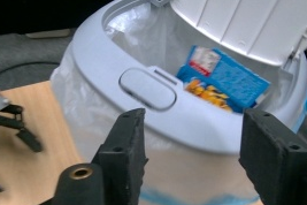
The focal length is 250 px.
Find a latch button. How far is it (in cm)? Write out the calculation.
Pixel: (149, 90)
Edge pixels: (124, 73), (172, 105)
Span in the image = √((172 - 124)² + (105 - 73)²) = 58 px
Actual span ≈ 4.0 cm
Depth = focal length × actual span / span in the image = 250 × 4.0 / 58 = 17.2 cm
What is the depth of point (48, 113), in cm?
43.0
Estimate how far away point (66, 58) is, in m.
0.203
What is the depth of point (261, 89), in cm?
25.6
